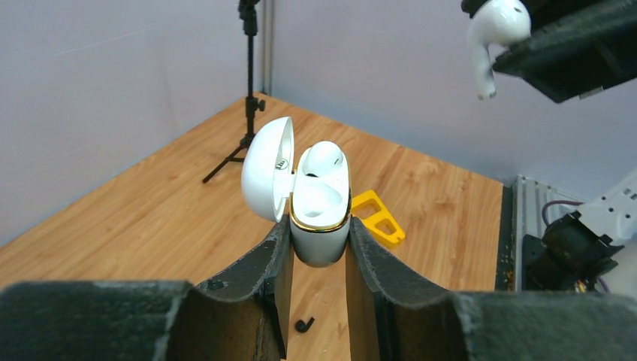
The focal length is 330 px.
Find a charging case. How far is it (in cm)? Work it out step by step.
Location: (319, 195)
Endpoints: (254, 138), (348, 233)
Size in the image = √((348 − 254)² + (233 − 138)²) = 134 px
Real size ≈ 4.8 cm
Distance = focal length × real size / size in the image = 330 × 4.8 / 134 = 11.8 cm
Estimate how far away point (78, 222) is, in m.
0.528
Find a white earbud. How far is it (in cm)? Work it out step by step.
Location: (324, 159)
Endpoints: (307, 154), (339, 166)
Size in the image = √((339 − 307)² + (166 − 154)²) = 34 px
Real size ≈ 1.4 cm
Distance = focal length × real size / size in the image = 330 × 1.4 / 34 = 13.6 cm
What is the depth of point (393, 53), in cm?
76.4
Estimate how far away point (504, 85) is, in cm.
70.0
